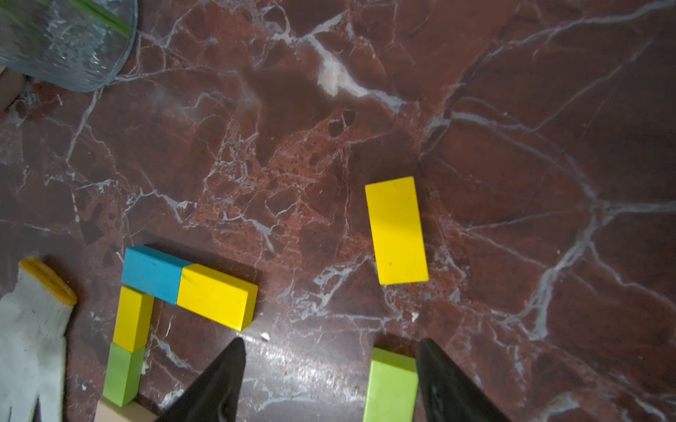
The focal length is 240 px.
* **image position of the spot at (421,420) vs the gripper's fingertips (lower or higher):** Lower.
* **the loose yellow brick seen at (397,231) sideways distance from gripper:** 4cm right.
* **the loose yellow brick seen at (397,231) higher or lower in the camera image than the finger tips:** Higher.
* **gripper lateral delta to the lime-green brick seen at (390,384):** 4cm right.
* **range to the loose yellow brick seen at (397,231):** 15cm.
